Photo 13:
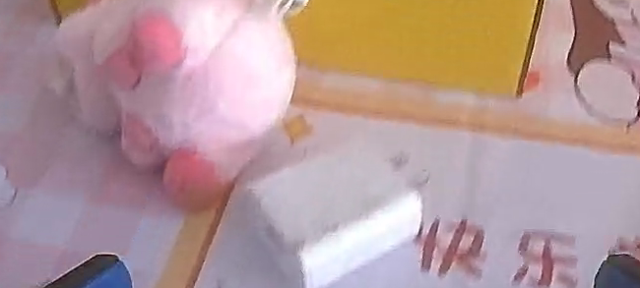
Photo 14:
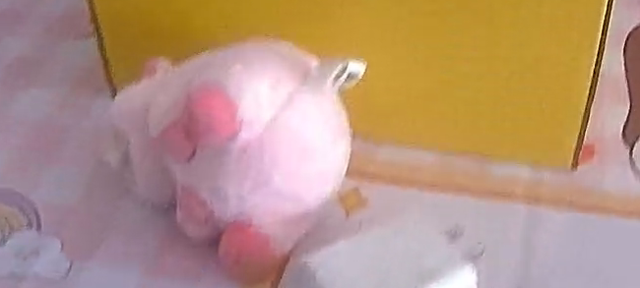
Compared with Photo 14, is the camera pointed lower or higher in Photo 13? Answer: lower
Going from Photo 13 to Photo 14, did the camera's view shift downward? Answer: no
